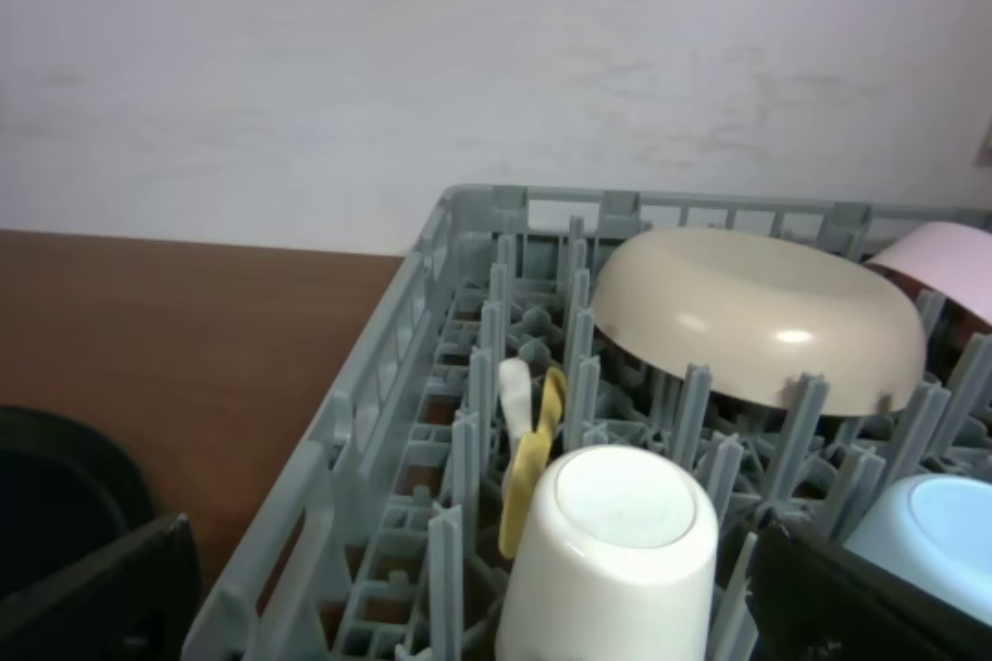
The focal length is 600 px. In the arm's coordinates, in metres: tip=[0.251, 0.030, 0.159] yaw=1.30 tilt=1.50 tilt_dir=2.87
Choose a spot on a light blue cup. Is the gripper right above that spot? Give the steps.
Light blue cup: pixel (972, 542)
Where the gripper would land: below the picture
Offset right in the picture: about 0.148 m
Offset up in the picture: about 0.059 m
Picture right, in the arm's axes = (cos(yaw), sin(yaw)) = (cos(1.30), sin(1.30)) = (0.267, 0.964)
Picture up, in the arm's axes = (-sin(yaw), cos(yaw)) = (-0.964, 0.267)
Move = offset right * picture right + offset up * picture up = 0.148 * (0.267, 0.964) + 0.059 * (-0.964, 0.267) = (-0.017, 0.158) m
Target = tip + move = (0.251, 0.030) + (-0.017, 0.158) = (0.234, 0.188) m
Length of the move = sqrt((-0.017)^2 + 0.158^2) = 0.159 m
Lined up (within 0.02 m)? 0.159 >= 0.02, so no
